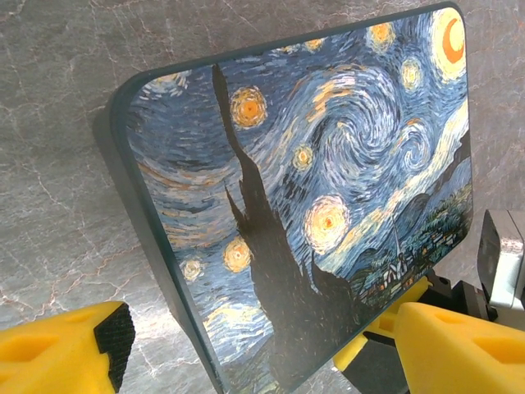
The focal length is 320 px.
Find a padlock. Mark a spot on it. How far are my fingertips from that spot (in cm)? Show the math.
Where the fingertips would meet: at (262, 317), depth: about 9.4 cm
Padlock: at (507, 258), depth: about 14.9 cm
Ahead = object depth - fingertip depth = 14.9 - 9.4 = 5.5 cm
Right of the fingertips: about 11.5 cm
Down from the fingertips: about -0.6 cm
Straight-line distance = sqrt(ahead^2 + right^2 + down^2) = sqrt(5.5^2 + 11.5^2 + (-0.6)^2) = 12.8 cm
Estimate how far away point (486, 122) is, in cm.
33.9
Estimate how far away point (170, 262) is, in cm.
9.3
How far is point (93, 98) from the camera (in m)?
0.14
